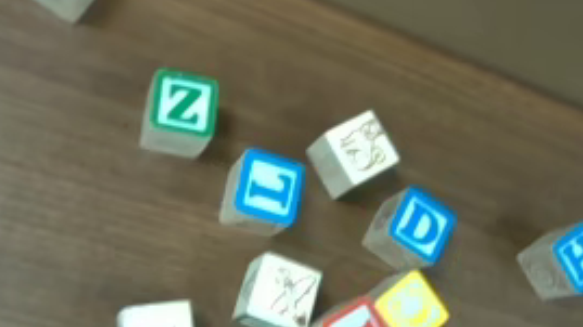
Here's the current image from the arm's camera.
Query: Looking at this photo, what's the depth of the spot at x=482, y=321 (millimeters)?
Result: Approx. 383 mm.
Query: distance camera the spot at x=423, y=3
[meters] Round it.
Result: Approx. 0.40 m.
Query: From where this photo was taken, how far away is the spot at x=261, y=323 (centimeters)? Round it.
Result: Approx. 32 cm.
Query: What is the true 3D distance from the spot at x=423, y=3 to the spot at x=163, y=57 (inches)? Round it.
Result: Approx. 6 in.
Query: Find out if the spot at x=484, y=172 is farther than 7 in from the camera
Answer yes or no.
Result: Yes.
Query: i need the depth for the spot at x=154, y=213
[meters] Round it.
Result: Approx. 0.35 m.
